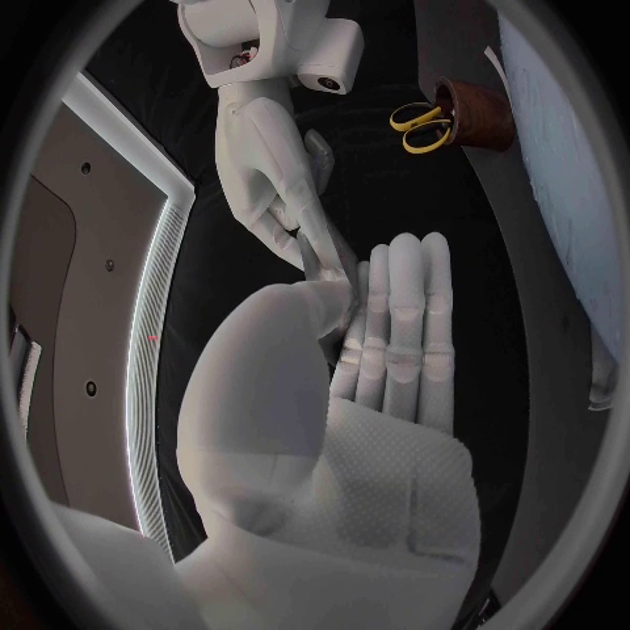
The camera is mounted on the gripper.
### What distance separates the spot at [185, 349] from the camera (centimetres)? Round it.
88 cm from the camera.

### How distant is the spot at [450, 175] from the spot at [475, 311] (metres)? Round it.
Around 0.45 m, point to point.

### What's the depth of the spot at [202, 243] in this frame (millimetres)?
969 mm, roughly.

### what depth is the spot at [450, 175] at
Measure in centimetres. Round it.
Around 51 cm.

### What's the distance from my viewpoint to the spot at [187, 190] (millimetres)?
Its depth is about 1072 mm.

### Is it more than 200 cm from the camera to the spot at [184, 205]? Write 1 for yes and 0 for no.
0

